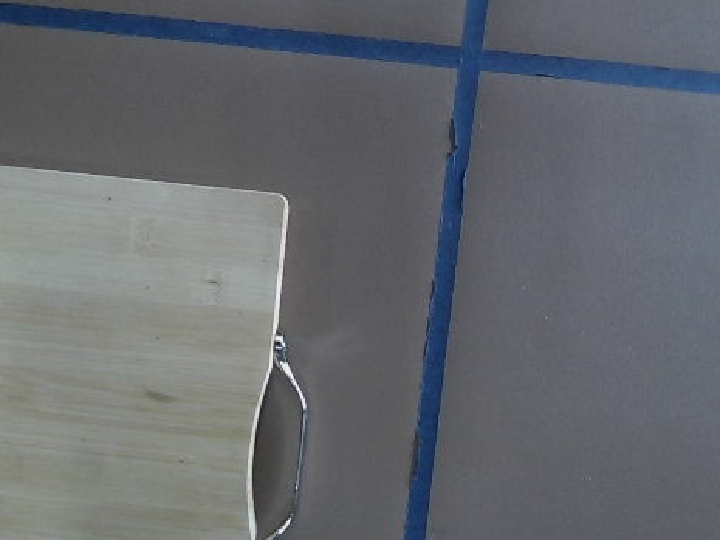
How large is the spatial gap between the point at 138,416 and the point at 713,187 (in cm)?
28.9

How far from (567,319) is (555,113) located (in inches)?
3.85

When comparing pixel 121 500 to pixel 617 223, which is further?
pixel 617 223

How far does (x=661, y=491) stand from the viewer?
0.34 meters

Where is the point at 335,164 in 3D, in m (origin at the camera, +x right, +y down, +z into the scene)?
(-0.012, -0.050, 0.343)

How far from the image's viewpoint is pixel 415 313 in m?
0.34

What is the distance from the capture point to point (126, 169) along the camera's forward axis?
34.1 cm

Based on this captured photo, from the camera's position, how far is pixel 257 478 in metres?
0.34

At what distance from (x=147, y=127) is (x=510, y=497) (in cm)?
24.8

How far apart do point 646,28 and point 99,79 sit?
260 millimetres

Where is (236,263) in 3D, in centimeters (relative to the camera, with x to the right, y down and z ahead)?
(-5.7, -0.3, 32.8)

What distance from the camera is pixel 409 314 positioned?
0.34 m

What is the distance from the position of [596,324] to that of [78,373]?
244mm

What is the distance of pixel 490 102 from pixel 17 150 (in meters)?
0.23

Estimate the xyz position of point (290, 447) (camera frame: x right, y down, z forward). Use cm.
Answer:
(-3.3, 8.5, 34.0)

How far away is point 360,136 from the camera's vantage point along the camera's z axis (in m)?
0.34

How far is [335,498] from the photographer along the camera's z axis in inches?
13.39

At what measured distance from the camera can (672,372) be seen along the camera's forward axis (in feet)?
1.13

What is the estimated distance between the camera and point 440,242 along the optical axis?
0.34 m

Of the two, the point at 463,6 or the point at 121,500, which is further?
the point at 463,6

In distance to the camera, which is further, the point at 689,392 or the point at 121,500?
the point at 689,392
